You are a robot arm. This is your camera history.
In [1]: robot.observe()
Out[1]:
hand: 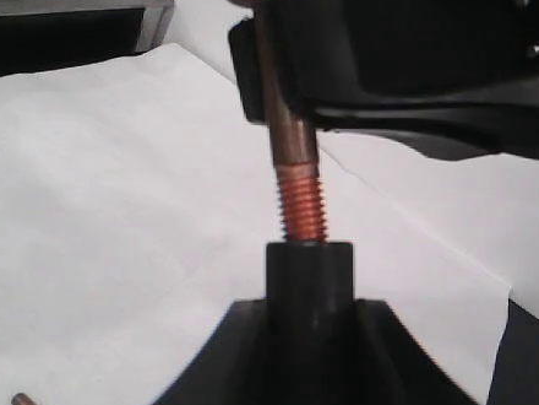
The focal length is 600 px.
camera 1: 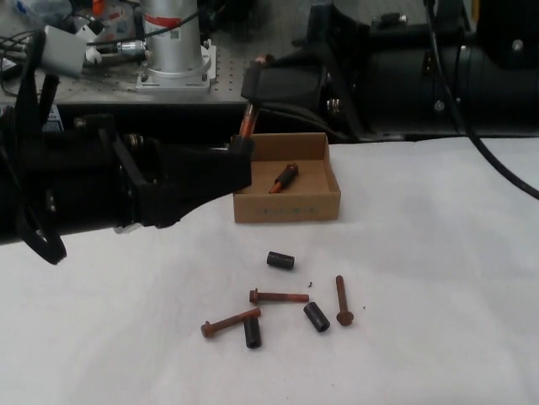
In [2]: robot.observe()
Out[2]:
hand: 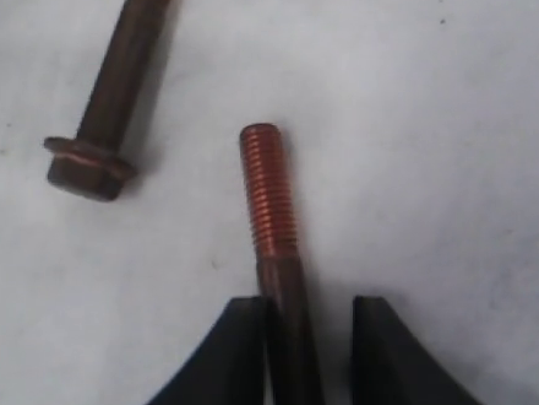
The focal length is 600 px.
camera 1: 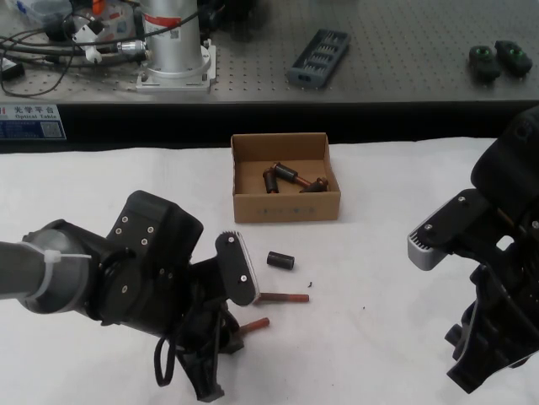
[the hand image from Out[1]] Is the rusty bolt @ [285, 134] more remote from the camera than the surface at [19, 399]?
no
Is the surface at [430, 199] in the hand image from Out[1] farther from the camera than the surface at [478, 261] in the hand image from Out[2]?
yes
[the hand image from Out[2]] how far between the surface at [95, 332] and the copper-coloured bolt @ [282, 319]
roughly 45 millimeters
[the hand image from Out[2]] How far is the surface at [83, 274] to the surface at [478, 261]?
roughly 84 millimeters
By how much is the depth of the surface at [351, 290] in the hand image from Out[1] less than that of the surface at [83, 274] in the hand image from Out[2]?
23 millimeters
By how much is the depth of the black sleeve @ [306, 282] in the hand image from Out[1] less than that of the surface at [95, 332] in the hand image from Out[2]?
25 millimeters
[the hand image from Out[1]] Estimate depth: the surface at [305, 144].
roughly 119 millimeters
